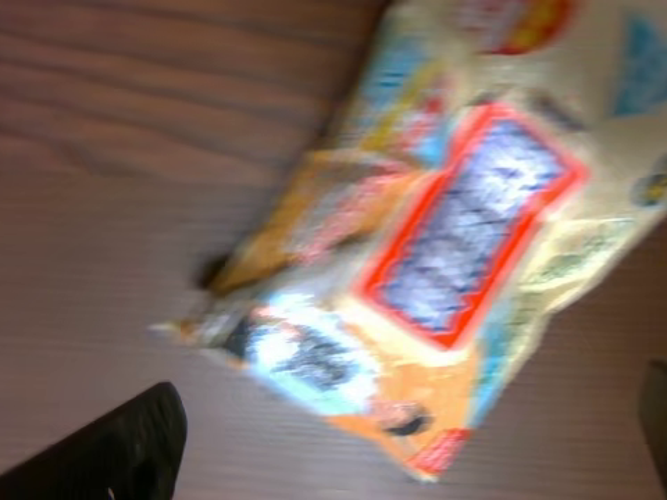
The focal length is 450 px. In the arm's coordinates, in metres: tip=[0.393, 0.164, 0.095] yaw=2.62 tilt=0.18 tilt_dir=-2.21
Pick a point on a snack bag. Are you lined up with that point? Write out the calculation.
Snack bag: pixel (410, 268)
Going straight down, the gripper lands at: (394, 268)
Gap right in the image: about 0.005 m
Gap up in the image: about 0.013 m
Image right, in the arm's axes = (cos(yaw), sin(yaw)) = (cos(2.62), sin(2.62)) = (-0.867, 0.498)
Image up, in the arm's axes = (-sin(yaw), cos(yaw)) = (-0.498, -0.867)
Move = gap right * image right + gap up * image up = 0.005 * (-0.867, 0.498) + 0.013 * (-0.498, -0.867) = (-0.011, -0.009) m
Target = tip + move = (0.393, 0.164) + (-0.011, -0.009) = (0.382, 0.155) m
Distance to move = sqrt((-0.011)^2 + (-0.009)^2) = 0.014 m
Lined up (within 0.02 m)? 0.014 < 0.02, so yes
